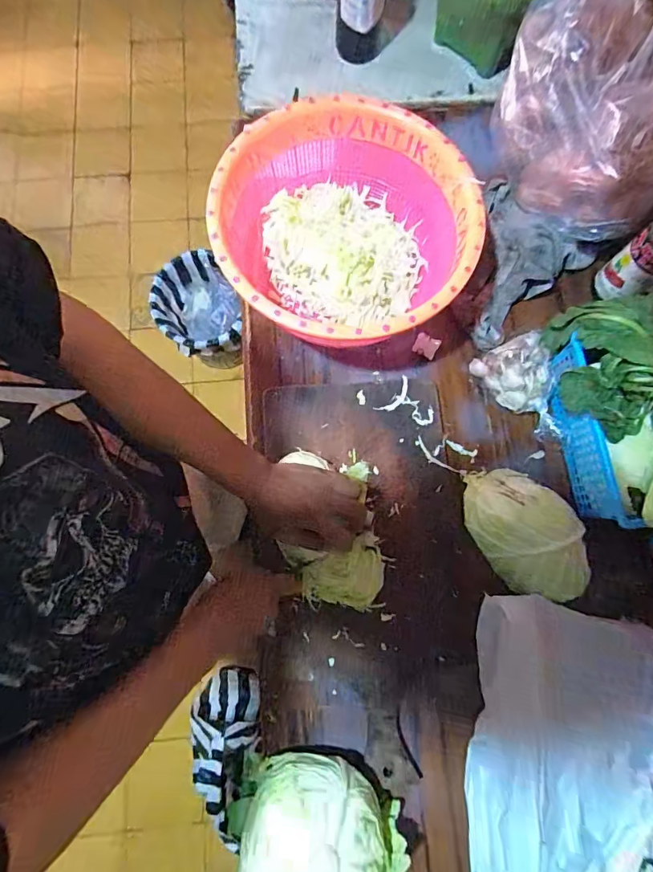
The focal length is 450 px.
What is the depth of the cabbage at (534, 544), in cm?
54.4
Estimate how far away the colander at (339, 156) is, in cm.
58.7
